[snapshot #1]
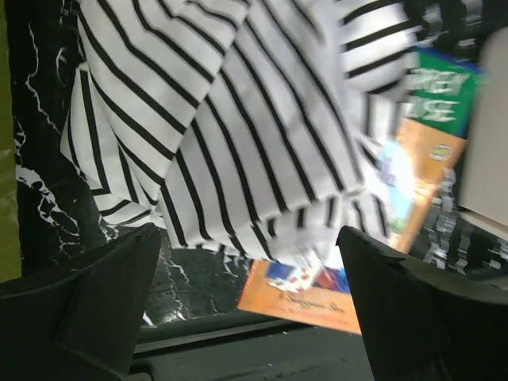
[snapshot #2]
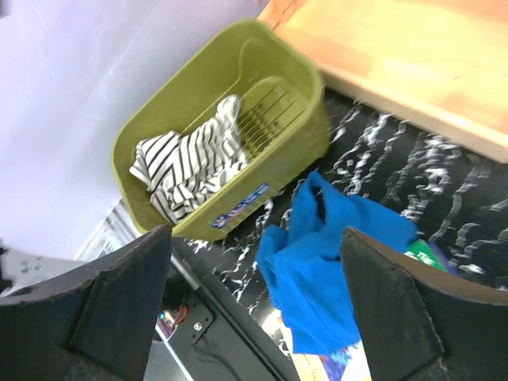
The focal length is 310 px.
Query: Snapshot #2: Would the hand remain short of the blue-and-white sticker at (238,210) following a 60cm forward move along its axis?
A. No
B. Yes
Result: A. No
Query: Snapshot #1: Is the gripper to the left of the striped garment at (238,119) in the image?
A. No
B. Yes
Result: A. No
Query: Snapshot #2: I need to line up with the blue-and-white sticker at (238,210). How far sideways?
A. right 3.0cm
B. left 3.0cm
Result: B. left 3.0cm
